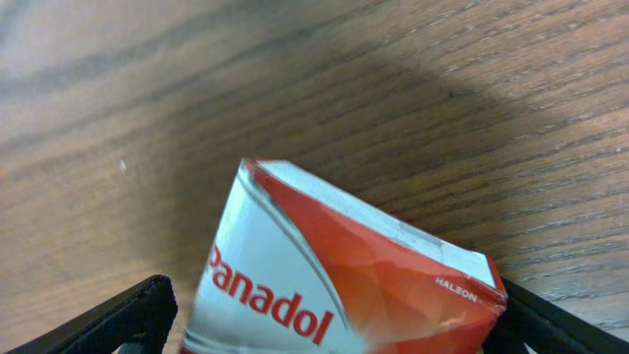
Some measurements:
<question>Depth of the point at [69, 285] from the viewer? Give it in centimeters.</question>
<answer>Roughly 15.0 centimetres.</answer>
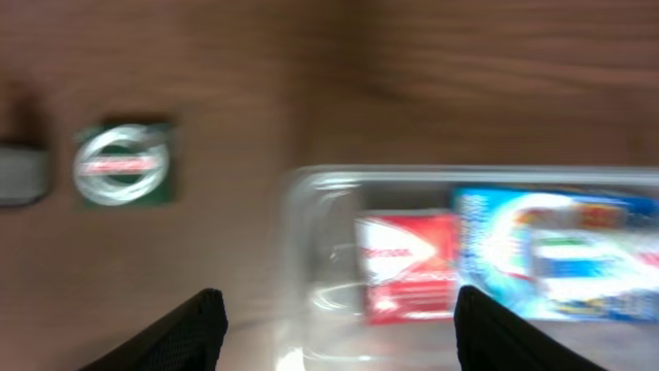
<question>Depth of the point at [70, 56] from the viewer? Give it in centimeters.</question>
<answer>Roughly 27.8 centimetres.</answer>
